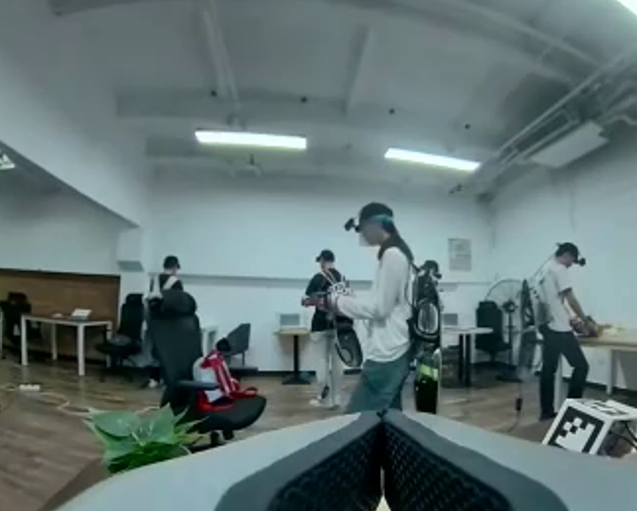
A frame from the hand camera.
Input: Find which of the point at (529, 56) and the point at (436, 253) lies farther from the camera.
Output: The point at (436, 253)
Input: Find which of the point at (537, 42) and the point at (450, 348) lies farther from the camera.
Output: The point at (450, 348)
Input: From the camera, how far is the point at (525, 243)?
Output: Around 376 centimetres
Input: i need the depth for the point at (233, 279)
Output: Around 437 centimetres
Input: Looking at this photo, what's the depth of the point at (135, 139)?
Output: Around 381 centimetres
